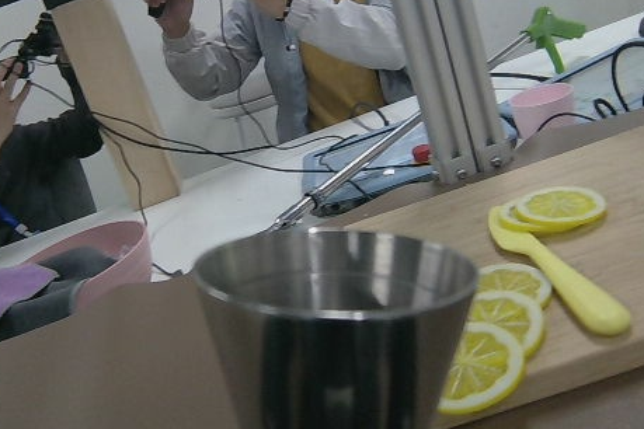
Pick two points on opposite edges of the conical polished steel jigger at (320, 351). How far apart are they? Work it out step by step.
Real span ~ 7.0 cm
Opposite edges: (216, 351), (453, 351)
Apparent span = 453 - 216 = 237 px
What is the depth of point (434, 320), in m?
0.176
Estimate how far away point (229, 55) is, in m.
1.510
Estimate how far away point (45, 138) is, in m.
1.532
